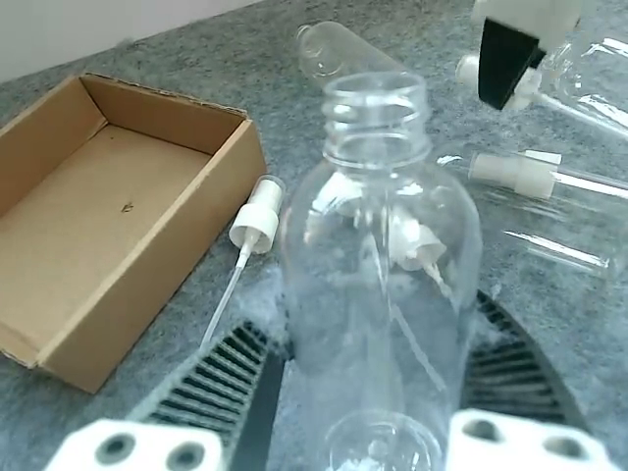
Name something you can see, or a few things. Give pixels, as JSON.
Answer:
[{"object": "clear bottle", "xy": [378, 255]}]

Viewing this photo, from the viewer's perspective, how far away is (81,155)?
30.3cm

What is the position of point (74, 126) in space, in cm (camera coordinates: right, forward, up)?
(-16.2, 30.1, 7.3)

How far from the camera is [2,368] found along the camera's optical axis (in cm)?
21.8

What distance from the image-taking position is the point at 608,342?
180 mm

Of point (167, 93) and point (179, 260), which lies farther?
point (167, 93)

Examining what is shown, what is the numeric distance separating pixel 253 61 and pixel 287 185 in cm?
13.9

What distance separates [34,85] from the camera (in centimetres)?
37.5

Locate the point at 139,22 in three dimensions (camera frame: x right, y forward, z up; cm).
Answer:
(-15.0, 38.4, 18.3)

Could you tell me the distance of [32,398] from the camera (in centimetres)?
20.6

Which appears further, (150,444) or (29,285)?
(29,285)

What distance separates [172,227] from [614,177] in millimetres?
223

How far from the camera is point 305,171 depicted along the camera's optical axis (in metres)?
0.265

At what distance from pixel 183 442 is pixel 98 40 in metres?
0.404

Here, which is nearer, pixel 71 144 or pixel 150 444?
pixel 150 444

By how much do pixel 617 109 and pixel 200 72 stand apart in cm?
28.5

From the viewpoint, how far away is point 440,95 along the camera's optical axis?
0.287 meters

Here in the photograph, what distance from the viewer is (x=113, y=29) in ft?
1.254
